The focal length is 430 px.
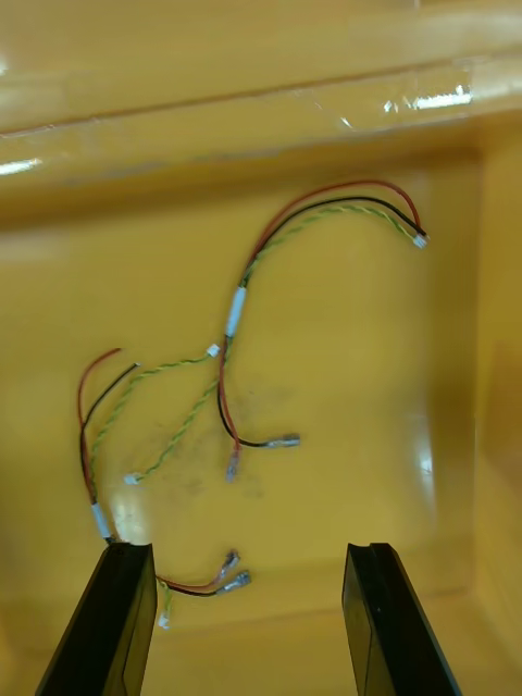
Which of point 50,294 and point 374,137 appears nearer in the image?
point 374,137

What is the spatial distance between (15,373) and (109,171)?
133 millimetres

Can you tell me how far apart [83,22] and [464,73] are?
0.148 metres

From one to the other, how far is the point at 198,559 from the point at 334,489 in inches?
3.65

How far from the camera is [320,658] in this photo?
25.9 centimetres

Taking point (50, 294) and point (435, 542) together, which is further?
point (435, 542)

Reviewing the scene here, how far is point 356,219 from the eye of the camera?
0.201 meters

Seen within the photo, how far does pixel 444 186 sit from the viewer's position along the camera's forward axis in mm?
199

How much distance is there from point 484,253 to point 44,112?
19.6 cm

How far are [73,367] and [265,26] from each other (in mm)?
177

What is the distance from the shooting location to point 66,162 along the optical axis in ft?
0.426

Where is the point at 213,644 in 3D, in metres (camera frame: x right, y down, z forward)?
(-0.024, 0.190, 0.272)

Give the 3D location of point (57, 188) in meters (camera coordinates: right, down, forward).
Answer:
(-0.061, -0.050, 0.134)

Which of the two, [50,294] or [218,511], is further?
[218,511]

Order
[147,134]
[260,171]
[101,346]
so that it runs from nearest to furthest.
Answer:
[147,134] → [260,171] → [101,346]

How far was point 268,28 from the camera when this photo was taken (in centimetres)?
17.6

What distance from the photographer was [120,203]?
19.3 centimetres

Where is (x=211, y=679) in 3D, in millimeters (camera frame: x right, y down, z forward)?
(-24, 201, 257)

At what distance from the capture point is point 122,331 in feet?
0.697

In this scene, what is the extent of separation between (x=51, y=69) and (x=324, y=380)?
0.612 ft

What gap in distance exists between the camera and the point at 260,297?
0.692 feet

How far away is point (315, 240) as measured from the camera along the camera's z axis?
0.204 metres

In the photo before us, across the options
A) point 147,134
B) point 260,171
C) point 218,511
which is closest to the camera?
point 147,134
